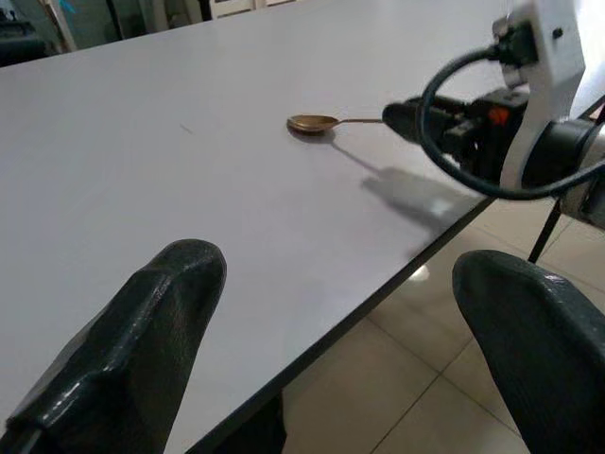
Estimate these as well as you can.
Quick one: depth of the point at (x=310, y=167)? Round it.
~32 centimeters

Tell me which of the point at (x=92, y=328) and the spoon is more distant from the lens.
the spoon

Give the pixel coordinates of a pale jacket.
not in frame

